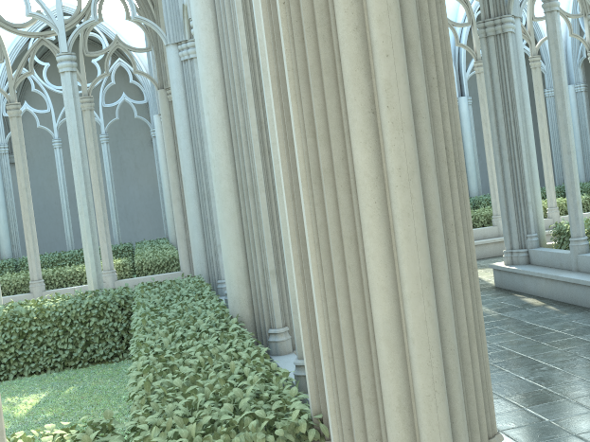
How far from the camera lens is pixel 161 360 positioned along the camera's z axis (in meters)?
5.51

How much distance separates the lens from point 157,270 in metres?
16.7

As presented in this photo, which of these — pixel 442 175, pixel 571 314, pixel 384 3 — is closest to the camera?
pixel 384 3

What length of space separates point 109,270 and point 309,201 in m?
13.1

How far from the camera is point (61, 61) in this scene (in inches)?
445

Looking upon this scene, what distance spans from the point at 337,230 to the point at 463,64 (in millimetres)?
23818

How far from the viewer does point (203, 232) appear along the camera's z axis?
38.1ft

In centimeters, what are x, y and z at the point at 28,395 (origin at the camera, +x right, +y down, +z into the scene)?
(-281, 184, 918)

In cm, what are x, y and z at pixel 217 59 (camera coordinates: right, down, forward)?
(-64, -135, 700)

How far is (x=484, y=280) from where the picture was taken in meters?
13.8

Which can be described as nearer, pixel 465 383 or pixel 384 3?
pixel 384 3

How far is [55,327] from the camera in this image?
10.4 m

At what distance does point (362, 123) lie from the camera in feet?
10.5

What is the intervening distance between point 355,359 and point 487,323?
23.4 ft

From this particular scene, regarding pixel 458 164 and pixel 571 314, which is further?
pixel 571 314

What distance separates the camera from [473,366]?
342cm

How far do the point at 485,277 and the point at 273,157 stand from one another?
9294 millimetres

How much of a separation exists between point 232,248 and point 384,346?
394cm

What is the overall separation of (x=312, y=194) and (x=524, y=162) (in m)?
9.52

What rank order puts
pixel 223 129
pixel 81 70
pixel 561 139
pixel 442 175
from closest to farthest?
pixel 442 175
pixel 223 129
pixel 561 139
pixel 81 70

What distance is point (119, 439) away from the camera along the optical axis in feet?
13.1

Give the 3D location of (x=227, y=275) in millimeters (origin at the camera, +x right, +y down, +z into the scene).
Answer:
(-560, 460, 7131)
